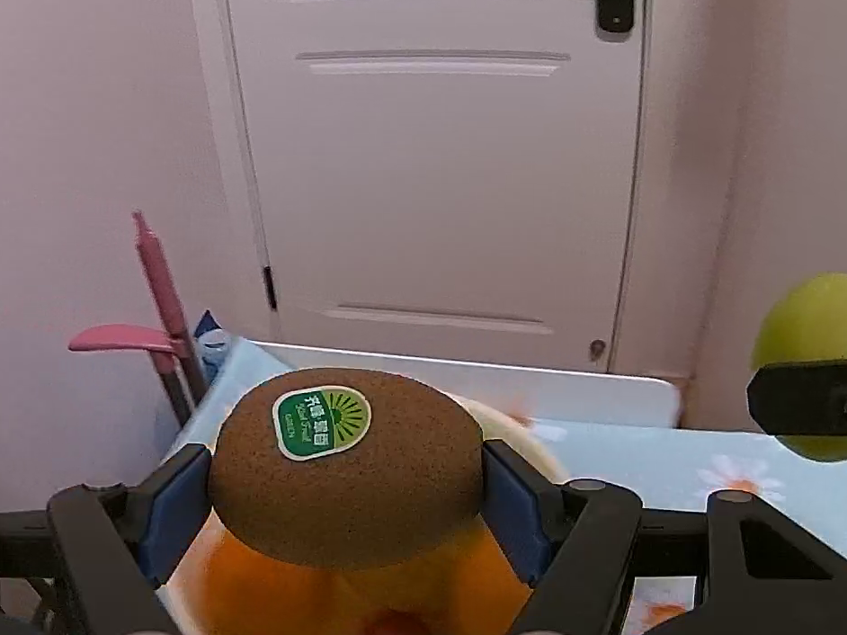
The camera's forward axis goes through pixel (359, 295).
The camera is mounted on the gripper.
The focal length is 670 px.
**Question:** Please provide the camera-relative position of the green sticker as an (x, y, z) triple in m, using the convention x right, y down, z forward.
**Answer:** (-0.006, 0.024, 0.135)

**Question:** Where is the brown kiwi located with respect to the camera? Answer as x, y, z in m, with axes x right, y down, z forward.
**Answer:** (0.006, 0.036, 0.128)

